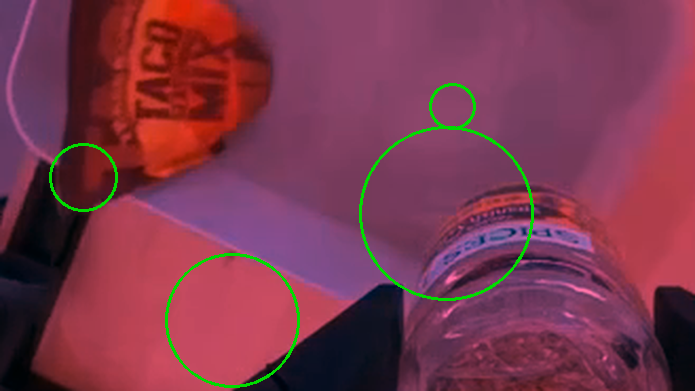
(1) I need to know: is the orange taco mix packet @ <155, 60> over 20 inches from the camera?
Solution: No
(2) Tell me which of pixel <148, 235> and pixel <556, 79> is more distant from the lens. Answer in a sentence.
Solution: Pixel <148, 235>, it's more distant.
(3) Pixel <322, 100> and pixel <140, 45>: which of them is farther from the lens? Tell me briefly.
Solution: Farther: pixel <322, 100>
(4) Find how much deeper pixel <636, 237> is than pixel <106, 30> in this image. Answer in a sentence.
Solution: Depth difference is 3.0 inches.
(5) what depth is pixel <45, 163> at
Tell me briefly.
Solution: 12.4 inches, roughly.
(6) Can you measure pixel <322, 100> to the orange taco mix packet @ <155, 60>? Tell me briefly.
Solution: Close to 3.3 inches.
